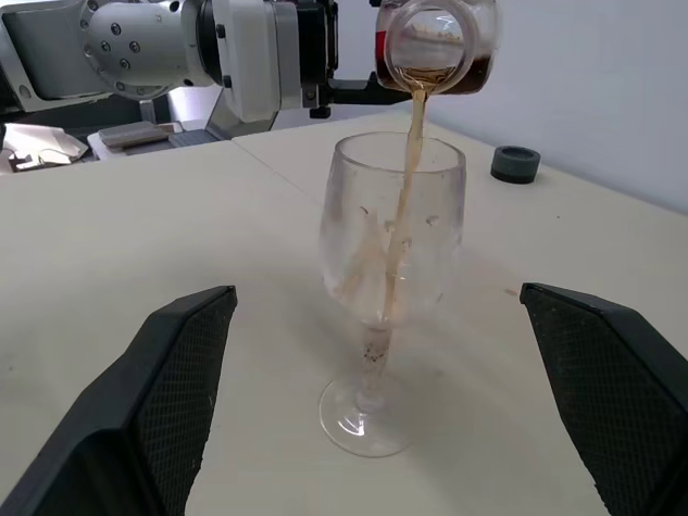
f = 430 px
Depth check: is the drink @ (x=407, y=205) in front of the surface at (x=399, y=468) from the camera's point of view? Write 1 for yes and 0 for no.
1
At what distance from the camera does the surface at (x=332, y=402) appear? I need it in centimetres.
28.2 centimetres
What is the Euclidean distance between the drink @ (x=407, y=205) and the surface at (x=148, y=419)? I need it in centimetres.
13.5 centimetres
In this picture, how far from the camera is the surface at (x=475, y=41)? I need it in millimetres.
187 millimetres
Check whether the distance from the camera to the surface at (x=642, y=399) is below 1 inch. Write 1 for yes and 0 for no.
0
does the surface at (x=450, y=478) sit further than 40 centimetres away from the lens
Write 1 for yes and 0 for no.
0
